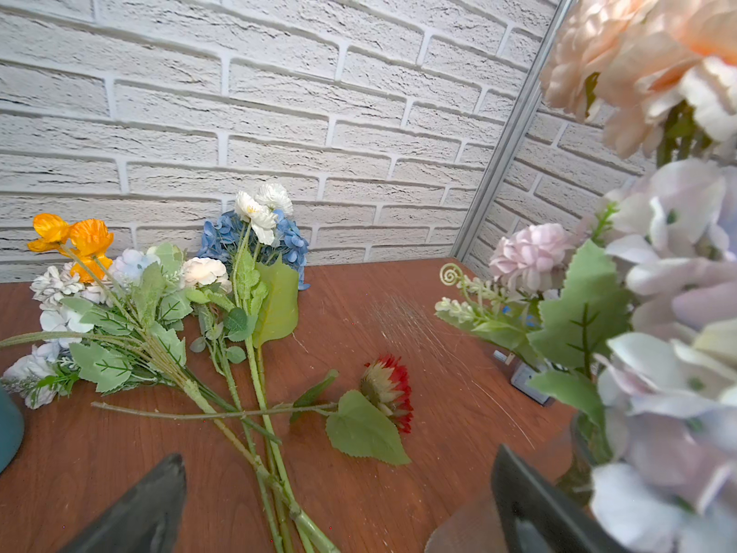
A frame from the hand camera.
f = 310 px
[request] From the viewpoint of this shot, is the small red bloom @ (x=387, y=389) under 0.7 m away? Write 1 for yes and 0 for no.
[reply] 1
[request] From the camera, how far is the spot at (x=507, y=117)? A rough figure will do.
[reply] About 70 cm.
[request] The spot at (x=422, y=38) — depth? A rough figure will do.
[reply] About 52 cm.
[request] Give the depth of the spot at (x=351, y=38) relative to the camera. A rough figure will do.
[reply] About 47 cm.
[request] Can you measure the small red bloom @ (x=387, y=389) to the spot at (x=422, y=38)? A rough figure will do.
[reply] About 51 cm.
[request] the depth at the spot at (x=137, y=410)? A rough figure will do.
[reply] About 30 cm.
